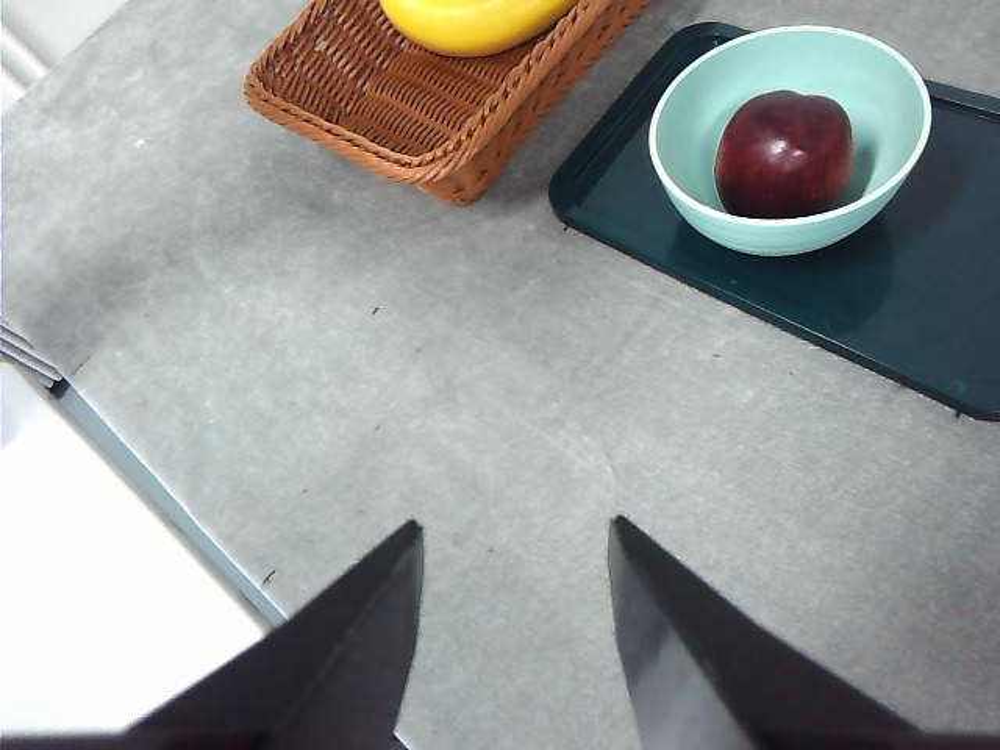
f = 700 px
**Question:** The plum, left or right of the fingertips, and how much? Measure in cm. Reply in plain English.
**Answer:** 12.1 centimetres to the right to line up with the plum.

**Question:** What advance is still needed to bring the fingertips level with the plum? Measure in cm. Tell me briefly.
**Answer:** 22.8 centimetres ahead.

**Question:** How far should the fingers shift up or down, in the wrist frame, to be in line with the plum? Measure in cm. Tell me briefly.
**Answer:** Just 5.0 centimetres up.

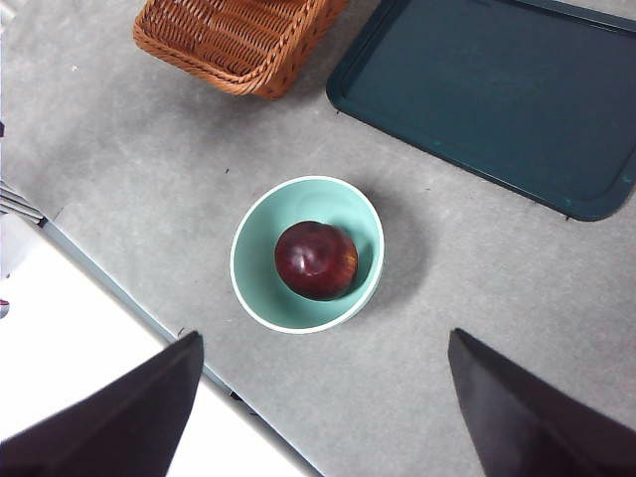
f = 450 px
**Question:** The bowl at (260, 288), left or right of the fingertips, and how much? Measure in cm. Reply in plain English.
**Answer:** 5.1 centimetres to the left to line up with the bowl at (260, 288).

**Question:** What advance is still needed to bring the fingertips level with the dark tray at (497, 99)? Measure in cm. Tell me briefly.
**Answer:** 28.0 centimetres ahead.

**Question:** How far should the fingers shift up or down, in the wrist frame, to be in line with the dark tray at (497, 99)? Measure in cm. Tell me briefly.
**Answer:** Just 4.4 centimetres up.

